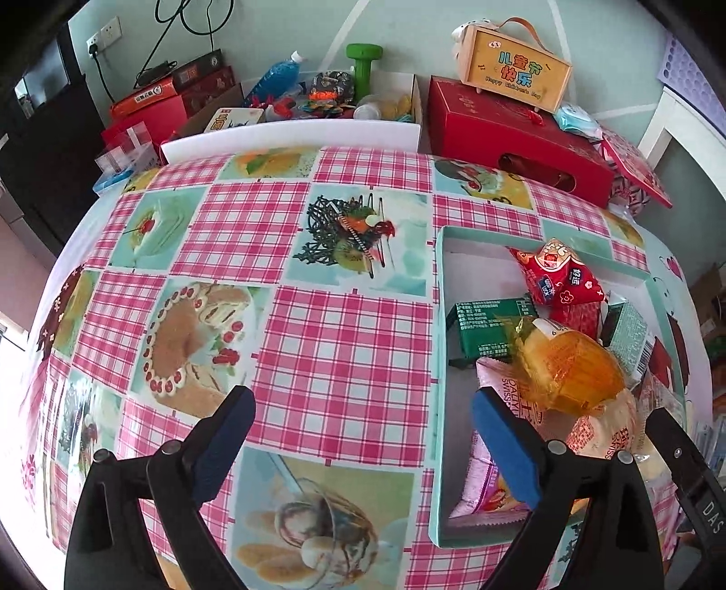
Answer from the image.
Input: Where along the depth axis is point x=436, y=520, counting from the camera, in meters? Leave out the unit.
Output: 0.119
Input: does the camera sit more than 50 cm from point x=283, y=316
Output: no
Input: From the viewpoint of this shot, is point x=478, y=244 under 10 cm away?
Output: no
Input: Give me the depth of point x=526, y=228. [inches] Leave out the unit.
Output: 9.6
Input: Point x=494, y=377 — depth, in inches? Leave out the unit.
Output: 6.0
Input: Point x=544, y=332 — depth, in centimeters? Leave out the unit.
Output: 13.7
